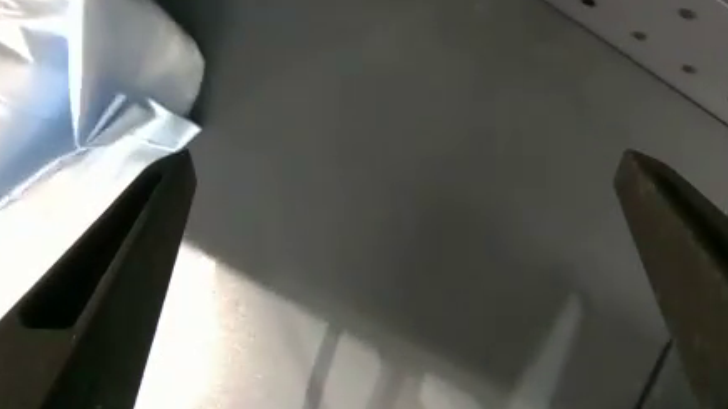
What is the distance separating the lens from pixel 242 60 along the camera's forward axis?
0.201 metres

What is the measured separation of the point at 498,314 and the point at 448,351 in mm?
25

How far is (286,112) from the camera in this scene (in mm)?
205

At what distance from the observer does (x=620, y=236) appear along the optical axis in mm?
231

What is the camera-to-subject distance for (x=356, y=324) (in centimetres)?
21.0

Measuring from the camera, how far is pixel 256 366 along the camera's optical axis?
203mm

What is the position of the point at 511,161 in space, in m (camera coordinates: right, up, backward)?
(0.058, 0.017, -0.223)

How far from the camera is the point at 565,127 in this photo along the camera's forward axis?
22.8cm

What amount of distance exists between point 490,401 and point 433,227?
7.1 centimetres

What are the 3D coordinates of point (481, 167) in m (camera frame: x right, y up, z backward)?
(0.045, 0.015, -0.221)

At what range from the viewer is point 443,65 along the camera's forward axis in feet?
0.714

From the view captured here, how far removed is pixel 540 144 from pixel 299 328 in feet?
0.391

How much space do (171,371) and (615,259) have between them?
0.177 meters

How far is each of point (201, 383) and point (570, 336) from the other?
0.469ft

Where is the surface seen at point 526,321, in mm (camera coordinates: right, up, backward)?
(63, -46, -223)

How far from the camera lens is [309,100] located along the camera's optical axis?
207mm

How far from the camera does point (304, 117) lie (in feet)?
0.678

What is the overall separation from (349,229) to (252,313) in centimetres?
4.7
